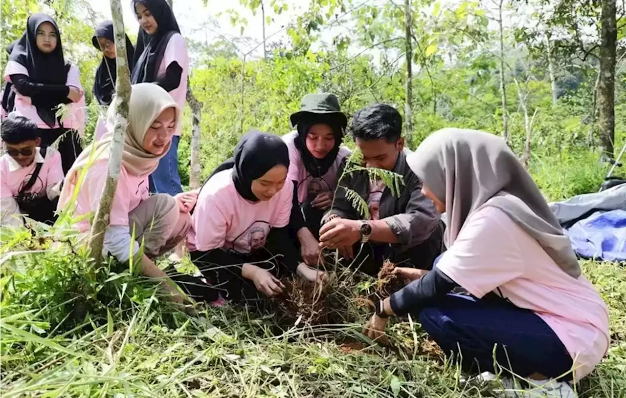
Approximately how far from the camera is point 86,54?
6672 millimetres

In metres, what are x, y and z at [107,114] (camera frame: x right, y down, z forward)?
(-0.91, -0.38, 2.24)

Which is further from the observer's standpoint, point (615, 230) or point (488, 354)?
point (615, 230)

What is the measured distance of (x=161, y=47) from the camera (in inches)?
138

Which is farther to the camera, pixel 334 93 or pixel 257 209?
pixel 334 93

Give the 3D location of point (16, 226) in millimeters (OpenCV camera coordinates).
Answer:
(-1337, 126, 2262)

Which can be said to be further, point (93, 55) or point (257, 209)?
point (93, 55)

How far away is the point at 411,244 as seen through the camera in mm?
2660

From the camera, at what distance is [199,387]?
5.33 feet

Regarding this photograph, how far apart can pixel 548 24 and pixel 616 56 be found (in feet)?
3.79

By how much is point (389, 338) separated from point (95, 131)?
5.19 ft

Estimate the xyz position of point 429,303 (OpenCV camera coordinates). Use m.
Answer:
(0.44, 0.40, 1.91)

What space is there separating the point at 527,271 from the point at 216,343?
1.13m

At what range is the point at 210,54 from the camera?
13930 mm

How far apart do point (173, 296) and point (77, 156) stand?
2.47 meters

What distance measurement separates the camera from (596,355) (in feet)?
5.71

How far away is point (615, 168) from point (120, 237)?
5378 millimetres

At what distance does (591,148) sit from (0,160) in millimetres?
7300

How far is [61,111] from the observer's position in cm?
214

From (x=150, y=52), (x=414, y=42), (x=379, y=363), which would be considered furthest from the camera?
(x=414, y=42)

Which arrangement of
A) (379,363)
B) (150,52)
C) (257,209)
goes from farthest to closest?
(150,52) → (257,209) → (379,363)

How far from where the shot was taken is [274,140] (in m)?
2.30

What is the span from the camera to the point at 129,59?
4031 mm
